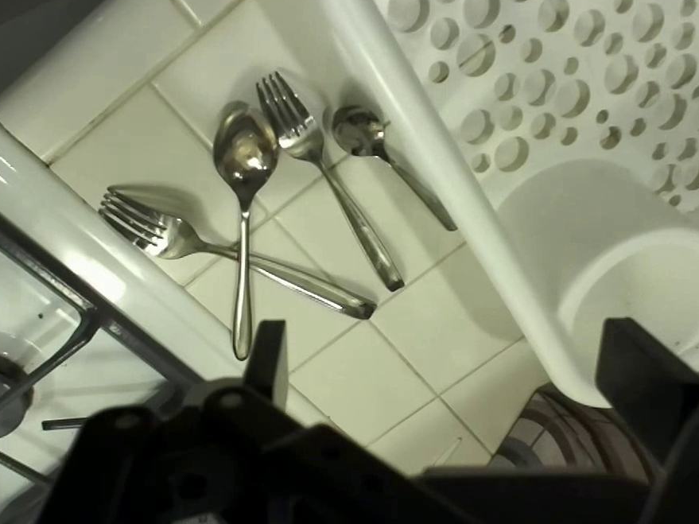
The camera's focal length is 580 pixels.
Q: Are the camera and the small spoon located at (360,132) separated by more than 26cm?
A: Yes.
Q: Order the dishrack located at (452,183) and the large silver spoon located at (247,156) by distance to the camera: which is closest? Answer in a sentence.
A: Of the dishrack located at (452,183) and the large silver spoon located at (247,156), the shallower in depth is the dishrack.
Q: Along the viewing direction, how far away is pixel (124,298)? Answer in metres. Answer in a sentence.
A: The camera sees pixel (124,298) at a depth of 0.406m.
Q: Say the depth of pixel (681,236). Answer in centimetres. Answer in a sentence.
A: In this image, the depth of pixel (681,236) is roughly 33.2cm.
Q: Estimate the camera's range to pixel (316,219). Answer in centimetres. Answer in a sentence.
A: The distance from the camera to pixel (316,219) is 40.6cm.
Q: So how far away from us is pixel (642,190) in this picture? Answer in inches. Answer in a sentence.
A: Looking through the camera, pixel (642,190) is about 14.4in away.
